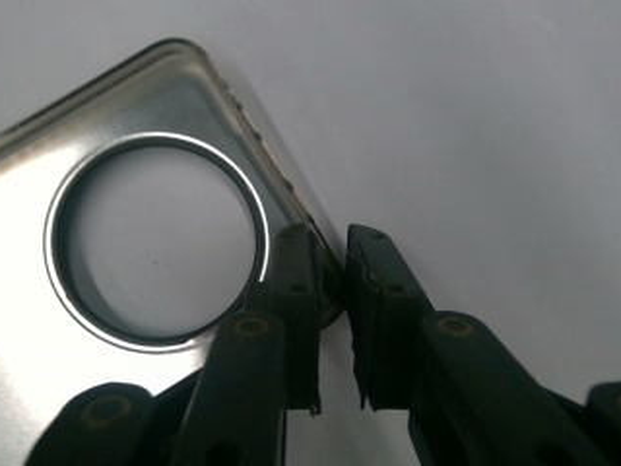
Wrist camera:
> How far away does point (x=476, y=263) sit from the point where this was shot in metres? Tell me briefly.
That's 0.12 m.
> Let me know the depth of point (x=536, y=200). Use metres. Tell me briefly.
Approximately 0.12 m.
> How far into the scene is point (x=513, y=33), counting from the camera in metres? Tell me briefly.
It's about 0.12 m away.
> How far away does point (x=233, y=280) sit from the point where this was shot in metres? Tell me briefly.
Estimated at 0.11 m.
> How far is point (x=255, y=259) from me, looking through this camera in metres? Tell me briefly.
0.11 m.
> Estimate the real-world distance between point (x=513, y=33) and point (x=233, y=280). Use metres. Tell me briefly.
About 0.10 m, straight-line.
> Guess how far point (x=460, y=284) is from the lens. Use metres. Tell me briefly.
Estimated at 0.12 m.
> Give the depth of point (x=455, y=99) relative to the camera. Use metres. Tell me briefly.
I'd say 0.12 m.
